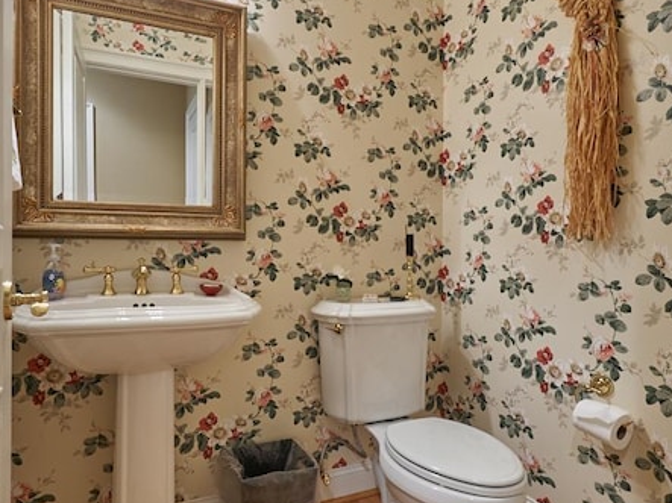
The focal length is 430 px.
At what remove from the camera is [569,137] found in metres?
1.40

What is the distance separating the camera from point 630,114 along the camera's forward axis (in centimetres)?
131

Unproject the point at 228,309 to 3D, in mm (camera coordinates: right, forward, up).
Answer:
(-294, 1145, -159)

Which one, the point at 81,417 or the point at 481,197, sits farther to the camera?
the point at 481,197

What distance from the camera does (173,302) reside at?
52.9 inches

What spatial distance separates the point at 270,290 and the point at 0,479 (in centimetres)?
105

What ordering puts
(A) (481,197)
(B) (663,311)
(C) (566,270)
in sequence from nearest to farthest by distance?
(B) (663,311) < (C) (566,270) < (A) (481,197)

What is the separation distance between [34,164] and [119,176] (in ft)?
0.79

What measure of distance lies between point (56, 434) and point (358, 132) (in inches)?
61.2

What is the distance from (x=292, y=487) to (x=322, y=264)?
811 millimetres

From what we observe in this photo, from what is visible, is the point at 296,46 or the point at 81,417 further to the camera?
the point at 296,46

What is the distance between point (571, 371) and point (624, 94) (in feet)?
2.87

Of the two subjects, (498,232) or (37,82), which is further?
(498,232)

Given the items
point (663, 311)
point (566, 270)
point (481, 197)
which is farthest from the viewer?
point (481, 197)

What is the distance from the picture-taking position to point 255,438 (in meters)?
1.60

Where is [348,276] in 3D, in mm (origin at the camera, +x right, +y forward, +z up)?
(46, 1786, -106)

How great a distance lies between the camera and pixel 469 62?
73.6 inches

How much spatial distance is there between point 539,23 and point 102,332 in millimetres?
1709

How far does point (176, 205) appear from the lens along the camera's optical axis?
4.89 feet

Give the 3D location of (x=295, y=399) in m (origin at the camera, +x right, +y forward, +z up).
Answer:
(-0.17, 1.68, -0.59)

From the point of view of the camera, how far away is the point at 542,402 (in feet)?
5.03

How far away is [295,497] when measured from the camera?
134 centimetres

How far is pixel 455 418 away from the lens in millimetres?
1898
